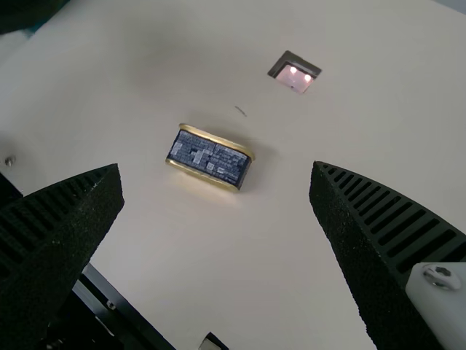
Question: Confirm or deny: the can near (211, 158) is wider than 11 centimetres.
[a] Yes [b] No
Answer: [b] No

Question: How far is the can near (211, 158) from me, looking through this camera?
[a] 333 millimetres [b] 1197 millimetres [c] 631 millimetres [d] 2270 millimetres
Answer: [a] 333 millimetres

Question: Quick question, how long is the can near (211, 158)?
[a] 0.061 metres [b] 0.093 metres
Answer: [b] 0.093 metres

